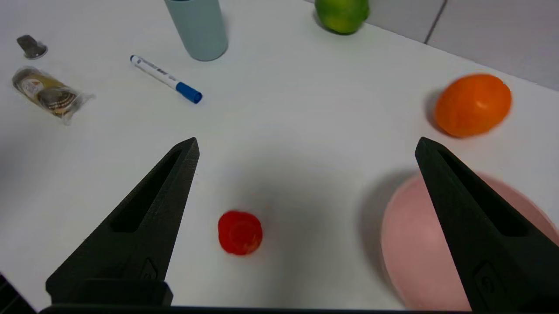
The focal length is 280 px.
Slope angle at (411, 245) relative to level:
11 deg
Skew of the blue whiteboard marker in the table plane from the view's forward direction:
50 deg
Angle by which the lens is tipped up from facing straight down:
29 deg
